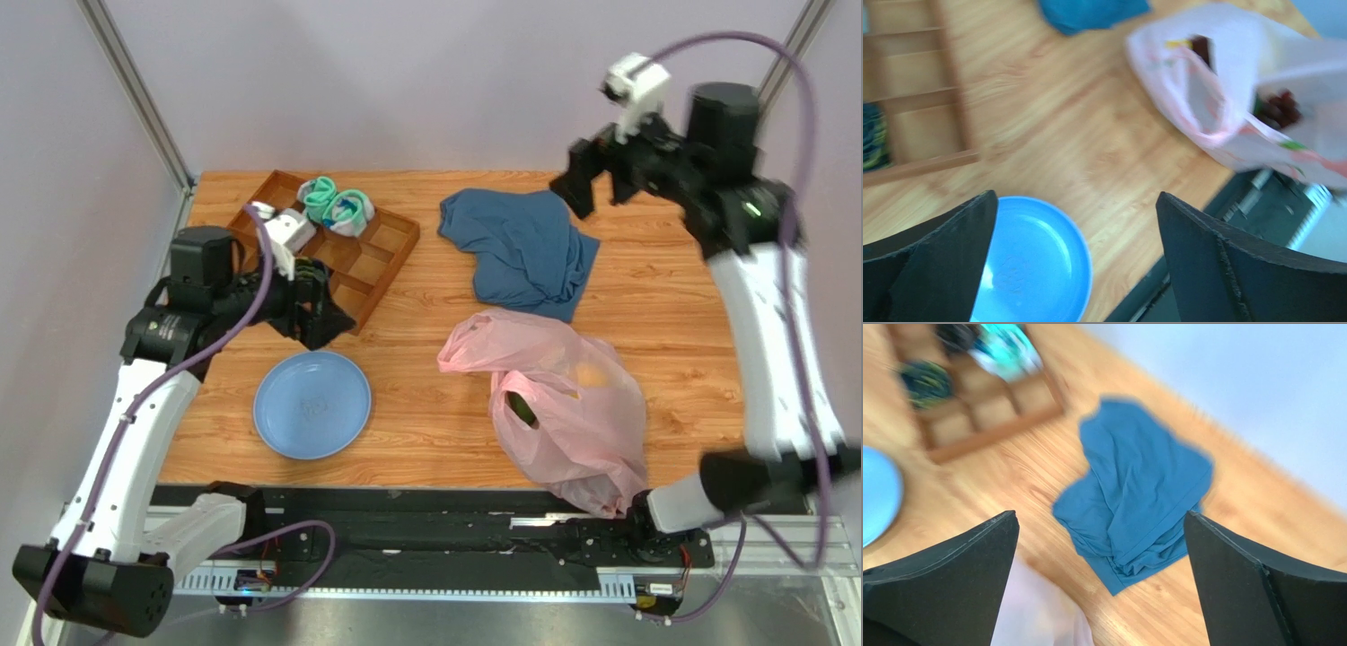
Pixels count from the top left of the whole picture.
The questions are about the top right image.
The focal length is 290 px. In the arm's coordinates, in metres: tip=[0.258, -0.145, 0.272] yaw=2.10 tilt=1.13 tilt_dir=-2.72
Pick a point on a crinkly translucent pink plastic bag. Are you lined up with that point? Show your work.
Crinkly translucent pink plastic bag: at (1225, 127)
Where the gripper would land if lowered straight down: (1035, 221)
Gap right in the image: about 0.163 m
Gap up in the image: about 0.085 m
Image right, in the arm's axes = (cos(yaw), sin(yaw)) = (cos(2.10), sin(2.10)) = (-0.505, 0.863)
Image up, in the arm's axes = (-sin(yaw), cos(yaw)) = (-0.863, -0.505)
Move = gap right * image right + gap up * image up = 0.163 * (-0.505, 0.863) + 0.085 * (-0.863, -0.505) = (-0.156, 0.098) m
Goal = tip + move = (0.258, -0.145) + (-0.156, 0.098) = (0.102, -0.047) m
Distance to move = sqrt((-0.156)^2 + 0.098^2) = 0.184 m
Lined up (within 0.02 m)? 0.184 >= 0.02, so no
